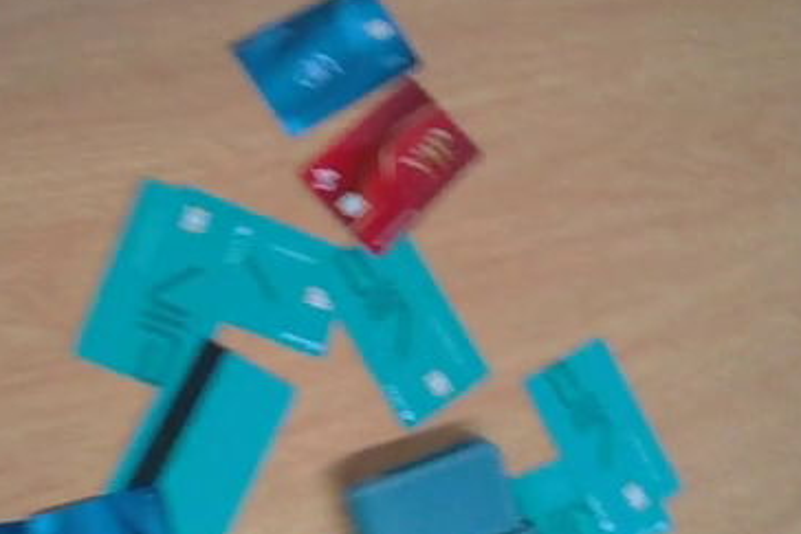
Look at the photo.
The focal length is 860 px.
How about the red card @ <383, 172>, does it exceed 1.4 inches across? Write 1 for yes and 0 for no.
1
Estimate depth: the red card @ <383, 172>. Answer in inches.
16.3 inches, roughly.
